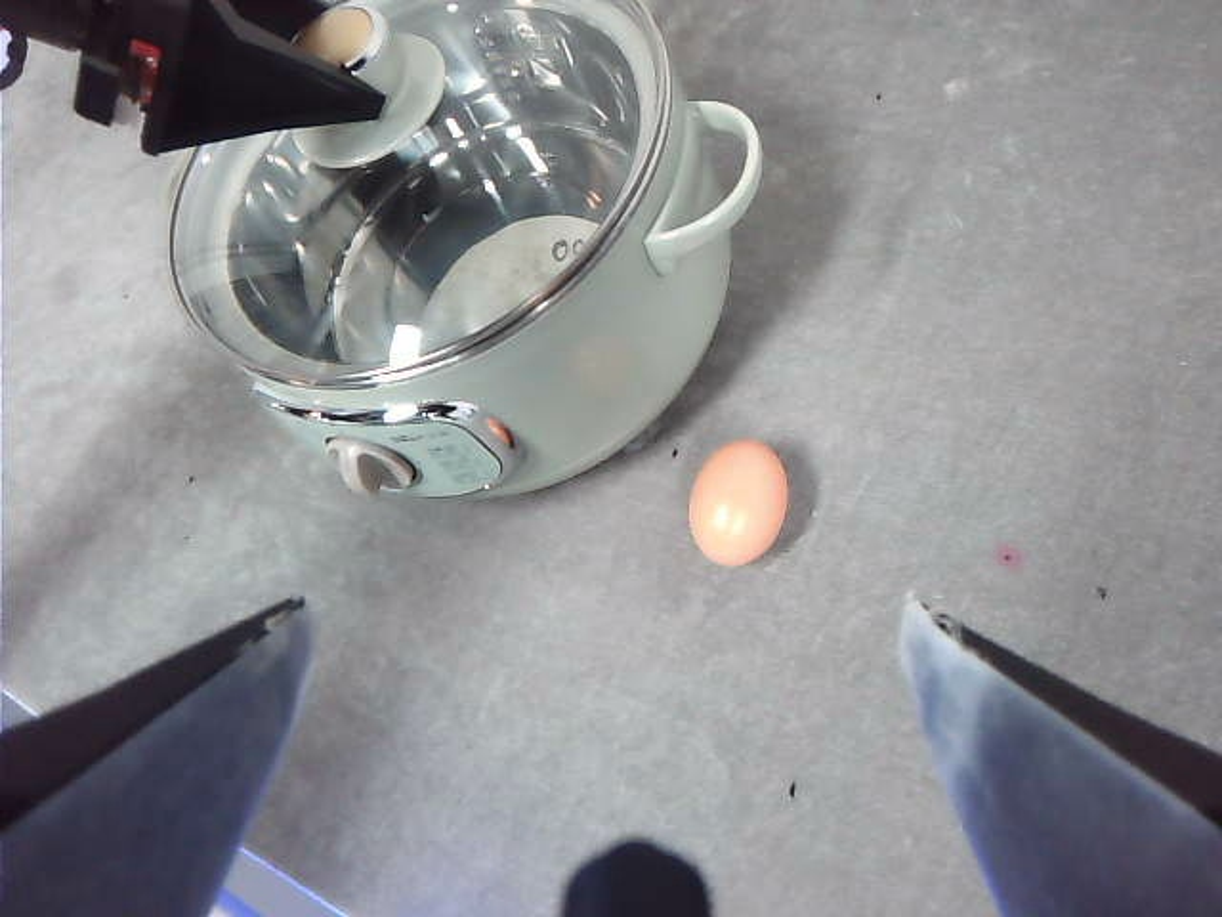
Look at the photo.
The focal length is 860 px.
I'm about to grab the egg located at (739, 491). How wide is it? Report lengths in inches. 1.7in
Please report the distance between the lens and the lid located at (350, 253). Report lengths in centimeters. 46.2cm
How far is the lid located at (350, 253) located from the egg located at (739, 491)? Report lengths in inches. 9.8in
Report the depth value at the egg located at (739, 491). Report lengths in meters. 0.369m
